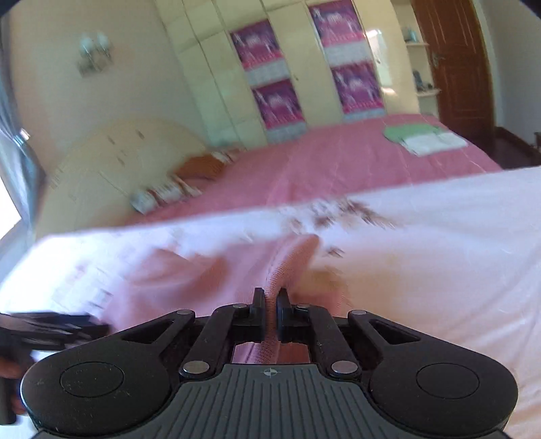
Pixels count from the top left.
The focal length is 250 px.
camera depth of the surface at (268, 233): 31.6 cm
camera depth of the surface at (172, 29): 169.7 cm
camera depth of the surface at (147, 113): 162.5 cm
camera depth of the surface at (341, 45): 160.8 cm
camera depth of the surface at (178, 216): 128.3 cm
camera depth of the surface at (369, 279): 20.4 cm
